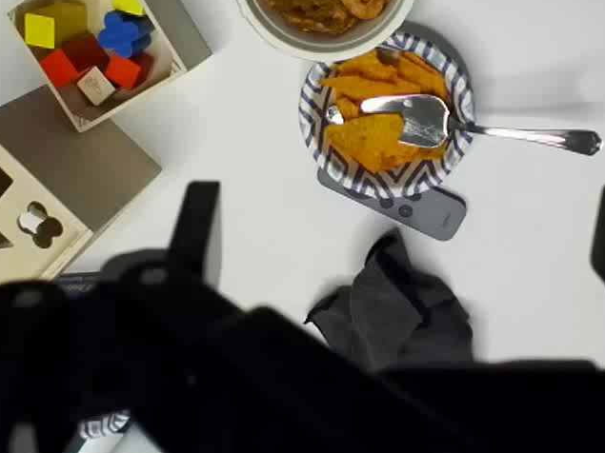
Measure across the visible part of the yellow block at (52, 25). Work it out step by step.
Real size ≈ 6.2 cm
Opposite edges: (24, 35), (86, 15)
Size in pixels = √((86 - 24)² + (35 - 15)²) = 65 px
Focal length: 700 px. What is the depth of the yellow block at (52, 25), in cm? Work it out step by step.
Distance from the camera = focal length · real size / size in pixels = 700 · 6.2 / 65 = 66.8 cm
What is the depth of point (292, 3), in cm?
59.1
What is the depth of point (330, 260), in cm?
69.4
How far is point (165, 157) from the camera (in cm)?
70.7
